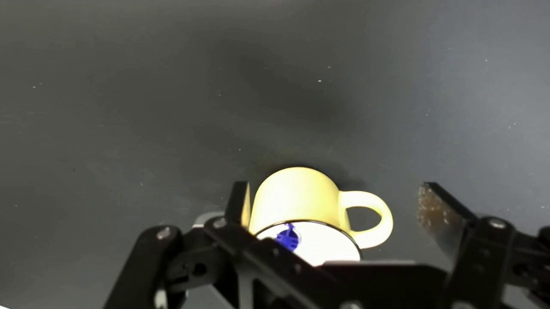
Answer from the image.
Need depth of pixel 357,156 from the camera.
It's roughly 29.5 cm from the lens.
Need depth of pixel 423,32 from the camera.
It's roughly 24.0 cm from the lens.
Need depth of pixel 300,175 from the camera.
It's roughly 28.8 cm from the lens.
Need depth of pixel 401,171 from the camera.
It's roughly 30.1 cm from the lens.
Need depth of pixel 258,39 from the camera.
It's roughly 24.8 cm from the lens.
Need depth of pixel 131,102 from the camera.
It's roughly 27.7 cm from the lens.
